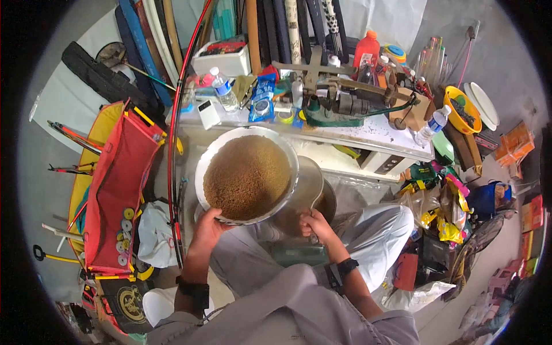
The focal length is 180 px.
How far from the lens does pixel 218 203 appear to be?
1.372 ft

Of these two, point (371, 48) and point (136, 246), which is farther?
point (136, 246)

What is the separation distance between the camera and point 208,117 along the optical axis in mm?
683

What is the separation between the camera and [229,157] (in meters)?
0.459

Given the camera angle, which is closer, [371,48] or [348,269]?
[348,269]

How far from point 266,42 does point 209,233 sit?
0.746 m

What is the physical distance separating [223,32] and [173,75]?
51.5 cm

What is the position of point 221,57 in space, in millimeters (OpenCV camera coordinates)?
(-290, -502, 641)

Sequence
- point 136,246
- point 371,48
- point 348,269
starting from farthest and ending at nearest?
point 136,246 > point 371,48 > point 348,269

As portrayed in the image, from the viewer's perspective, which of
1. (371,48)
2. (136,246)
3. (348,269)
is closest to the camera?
(348,269)

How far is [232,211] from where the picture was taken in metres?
0.407

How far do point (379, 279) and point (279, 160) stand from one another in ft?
1.585

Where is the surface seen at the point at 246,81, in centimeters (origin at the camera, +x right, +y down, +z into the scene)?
(-16.8, -36.8, 66.7)

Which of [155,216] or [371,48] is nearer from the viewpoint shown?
[371,48]

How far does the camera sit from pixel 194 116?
2.383ft

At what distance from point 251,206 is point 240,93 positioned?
50.0 centimetres

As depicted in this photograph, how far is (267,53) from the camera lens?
2.150 feet

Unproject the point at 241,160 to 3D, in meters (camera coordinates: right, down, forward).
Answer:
(-0.116, -0.021, 0.452)

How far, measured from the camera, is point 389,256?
413mm

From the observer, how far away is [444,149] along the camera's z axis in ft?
1.951

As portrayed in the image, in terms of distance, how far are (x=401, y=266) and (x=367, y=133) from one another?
0.745 metres

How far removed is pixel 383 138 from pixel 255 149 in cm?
47.8

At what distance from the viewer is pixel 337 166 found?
929 millimetres
